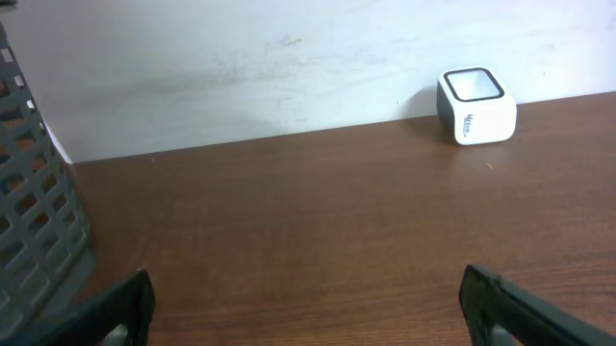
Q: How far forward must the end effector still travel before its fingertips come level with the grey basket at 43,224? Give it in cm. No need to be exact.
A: 17 centimetres.
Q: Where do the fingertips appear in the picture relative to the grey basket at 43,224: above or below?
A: Below.
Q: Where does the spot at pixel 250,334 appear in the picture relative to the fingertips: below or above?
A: Below.
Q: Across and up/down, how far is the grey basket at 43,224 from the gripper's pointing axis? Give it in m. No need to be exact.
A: Left 0.25 metres / down 0.10 metres.
